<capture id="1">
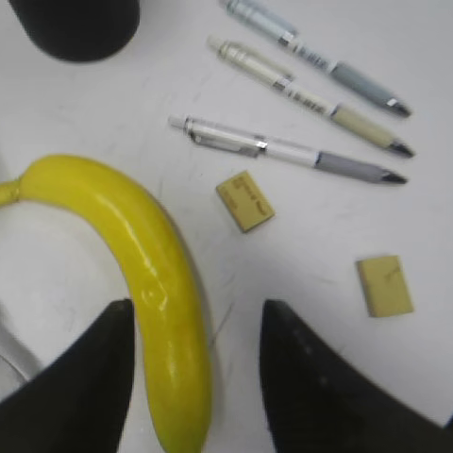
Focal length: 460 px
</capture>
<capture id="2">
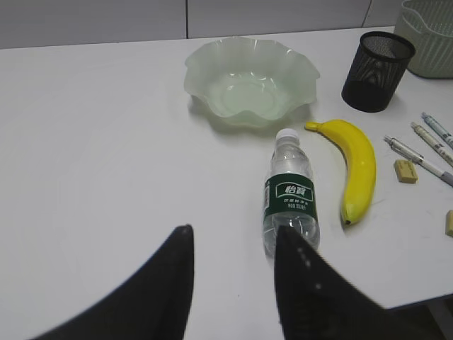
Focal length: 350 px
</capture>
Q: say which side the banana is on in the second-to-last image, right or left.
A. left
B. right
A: A.
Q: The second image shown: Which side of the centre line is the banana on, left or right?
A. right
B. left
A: A.
